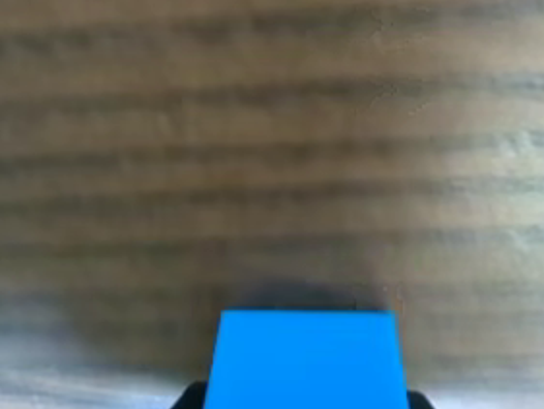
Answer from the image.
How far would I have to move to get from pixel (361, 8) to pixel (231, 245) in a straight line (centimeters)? around 3.8 cm
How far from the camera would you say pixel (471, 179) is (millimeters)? around 87 mm
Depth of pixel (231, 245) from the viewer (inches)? around 3.7 in
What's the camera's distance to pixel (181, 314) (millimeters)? around 100 mm
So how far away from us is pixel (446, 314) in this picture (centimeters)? around 9.8 cm
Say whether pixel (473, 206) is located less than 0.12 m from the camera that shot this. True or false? true
